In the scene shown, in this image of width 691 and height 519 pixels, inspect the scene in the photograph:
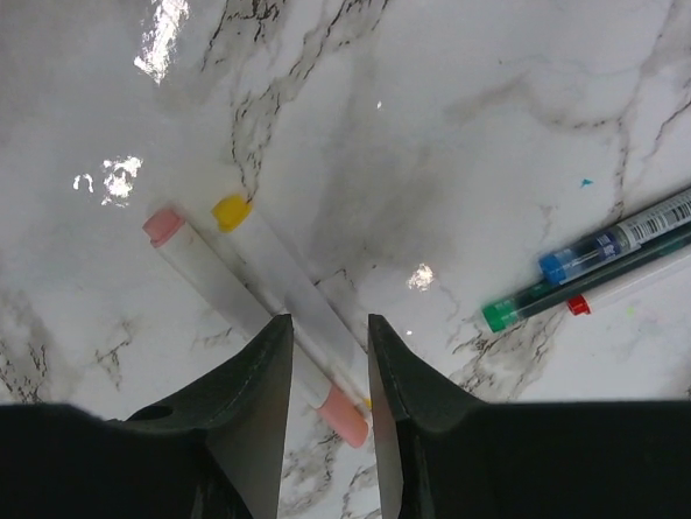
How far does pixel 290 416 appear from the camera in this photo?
0.638 feet

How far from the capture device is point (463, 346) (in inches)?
7.18

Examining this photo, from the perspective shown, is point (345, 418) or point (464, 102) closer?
point (464, 102)

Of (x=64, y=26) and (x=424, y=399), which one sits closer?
(x=424, y=399)

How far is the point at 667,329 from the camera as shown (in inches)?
7.31

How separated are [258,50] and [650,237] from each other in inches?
5.50

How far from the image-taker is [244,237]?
15.2 cm

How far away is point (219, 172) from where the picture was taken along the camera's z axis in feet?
0.463

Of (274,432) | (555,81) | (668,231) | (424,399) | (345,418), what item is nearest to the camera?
(424,399)

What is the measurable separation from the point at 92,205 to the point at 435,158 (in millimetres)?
109

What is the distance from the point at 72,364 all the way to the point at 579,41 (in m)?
0.204

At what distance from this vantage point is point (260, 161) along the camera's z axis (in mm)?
140

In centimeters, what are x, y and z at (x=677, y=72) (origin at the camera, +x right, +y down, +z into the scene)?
(10.0, -5.6, 13.6)

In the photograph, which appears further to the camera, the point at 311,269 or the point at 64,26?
the point at 311,269

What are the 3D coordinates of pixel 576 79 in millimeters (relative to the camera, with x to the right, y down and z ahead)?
(69, -53, 135)

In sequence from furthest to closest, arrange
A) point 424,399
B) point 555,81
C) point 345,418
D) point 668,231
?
point 345,418
point 668,231
point 555,81
point 424,399

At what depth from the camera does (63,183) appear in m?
0.139

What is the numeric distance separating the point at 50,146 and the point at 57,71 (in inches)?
0.86

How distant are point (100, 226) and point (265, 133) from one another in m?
0.062

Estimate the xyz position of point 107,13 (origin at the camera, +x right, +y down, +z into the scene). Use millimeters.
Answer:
(-62, -64, 119)

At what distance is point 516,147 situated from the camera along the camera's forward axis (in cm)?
14.4

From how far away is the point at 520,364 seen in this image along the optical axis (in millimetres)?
189

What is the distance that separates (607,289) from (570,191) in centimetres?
4.1
